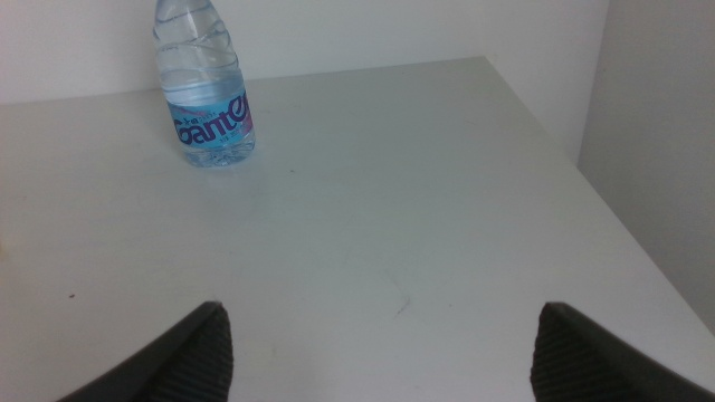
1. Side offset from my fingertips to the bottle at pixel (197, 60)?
135mm left
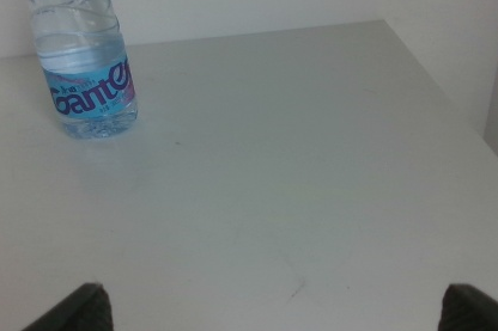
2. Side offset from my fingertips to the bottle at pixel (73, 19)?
136mm left
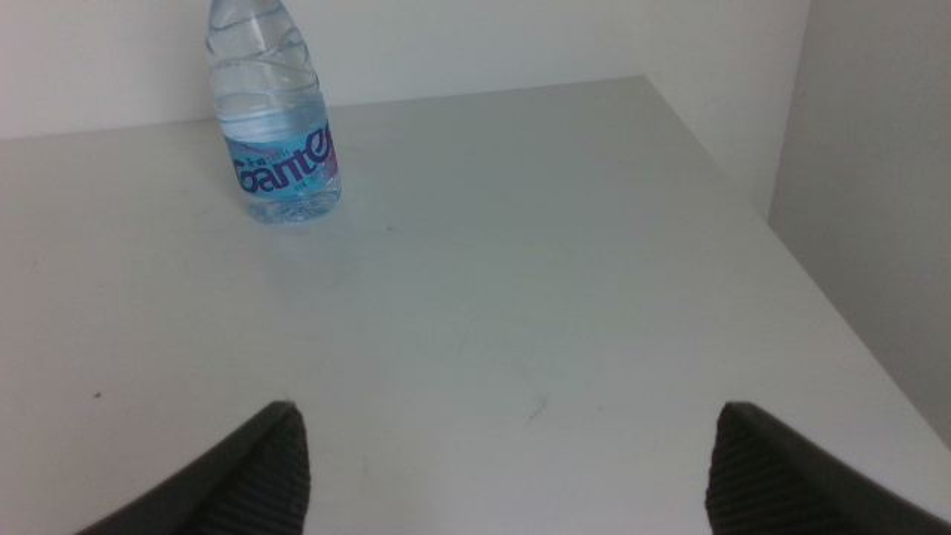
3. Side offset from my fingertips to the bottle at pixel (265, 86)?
134mm left
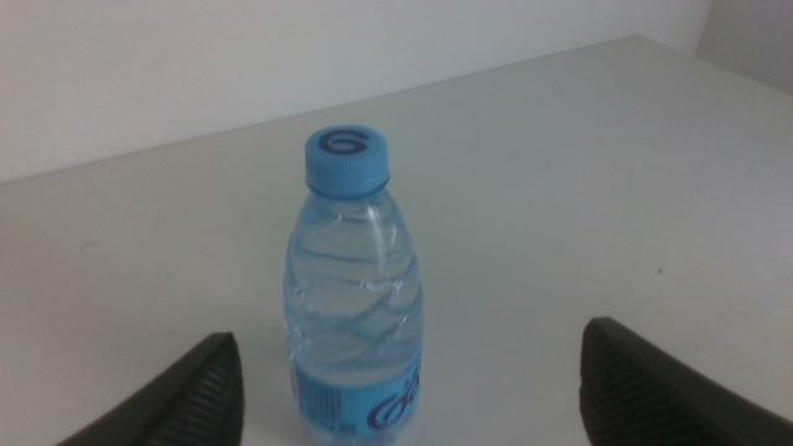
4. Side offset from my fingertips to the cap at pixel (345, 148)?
24mm left
